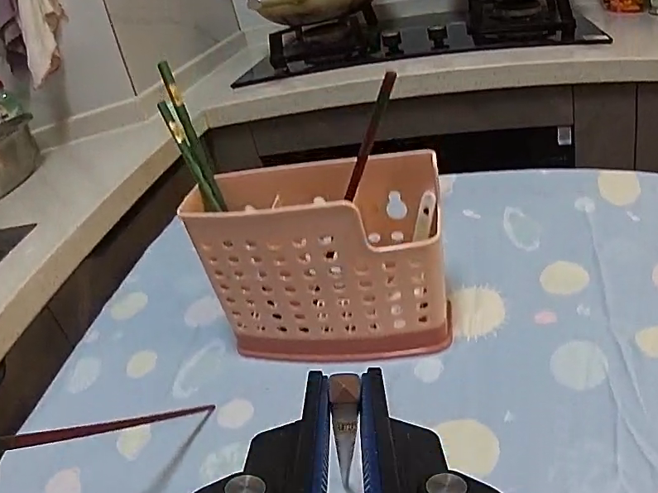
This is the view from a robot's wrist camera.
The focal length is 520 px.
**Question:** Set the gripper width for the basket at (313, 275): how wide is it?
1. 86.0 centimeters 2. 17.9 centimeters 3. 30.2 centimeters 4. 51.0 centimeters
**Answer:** 2. 17.9 centimeters

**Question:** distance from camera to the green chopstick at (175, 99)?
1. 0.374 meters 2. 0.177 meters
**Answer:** 1. 0.374 meters

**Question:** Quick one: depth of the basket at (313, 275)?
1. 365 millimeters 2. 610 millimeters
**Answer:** 1. 365 millimeters

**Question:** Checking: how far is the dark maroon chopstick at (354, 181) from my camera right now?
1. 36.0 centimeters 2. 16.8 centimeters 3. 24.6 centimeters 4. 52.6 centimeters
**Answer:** 1. 36.0 centimeters

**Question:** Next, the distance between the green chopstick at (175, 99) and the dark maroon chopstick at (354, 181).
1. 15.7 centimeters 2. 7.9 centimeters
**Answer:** 1. 15.7 centimeters

